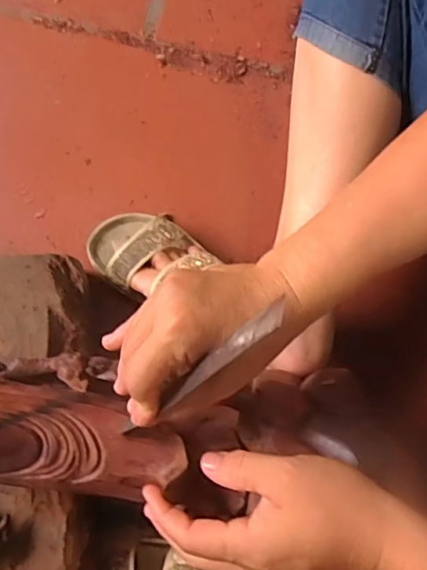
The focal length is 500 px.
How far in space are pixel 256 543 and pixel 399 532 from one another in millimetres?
76

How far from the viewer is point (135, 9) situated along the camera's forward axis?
59.5 centimetres

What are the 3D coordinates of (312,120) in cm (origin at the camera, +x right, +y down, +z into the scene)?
(8.4, -14.2, 42.4)

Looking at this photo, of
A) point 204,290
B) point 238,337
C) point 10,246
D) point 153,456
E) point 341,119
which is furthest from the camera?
point 10,246

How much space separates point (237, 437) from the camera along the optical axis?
37.3 centimetres

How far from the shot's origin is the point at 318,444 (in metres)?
0.358

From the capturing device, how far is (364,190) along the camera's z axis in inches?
12.13

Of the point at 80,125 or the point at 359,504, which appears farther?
the point at 80,125

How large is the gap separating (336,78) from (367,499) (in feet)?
0.973

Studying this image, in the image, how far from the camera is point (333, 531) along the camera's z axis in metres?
0.295

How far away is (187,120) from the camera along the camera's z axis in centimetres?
58.0

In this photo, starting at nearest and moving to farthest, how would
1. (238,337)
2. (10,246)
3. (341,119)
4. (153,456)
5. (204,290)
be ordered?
(238,337) < (204,290) < (153,456) < (341,119) < (10,246)

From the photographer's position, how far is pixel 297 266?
30.7cm

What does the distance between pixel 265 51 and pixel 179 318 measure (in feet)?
1.479

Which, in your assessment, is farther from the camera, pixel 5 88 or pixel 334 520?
pixel 5 88

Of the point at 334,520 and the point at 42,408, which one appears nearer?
the point at 334,520

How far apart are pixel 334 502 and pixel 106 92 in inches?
18.93

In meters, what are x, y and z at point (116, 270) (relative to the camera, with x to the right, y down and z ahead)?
(-0.097, -0.015, 0.493)

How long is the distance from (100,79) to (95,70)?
0.014 metres

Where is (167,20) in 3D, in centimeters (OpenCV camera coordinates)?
(-5.7, -33.2, 59.2)

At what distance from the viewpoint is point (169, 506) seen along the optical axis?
330 millimetres

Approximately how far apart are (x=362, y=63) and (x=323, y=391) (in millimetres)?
256

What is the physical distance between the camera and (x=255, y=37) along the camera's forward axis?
23.51 inches
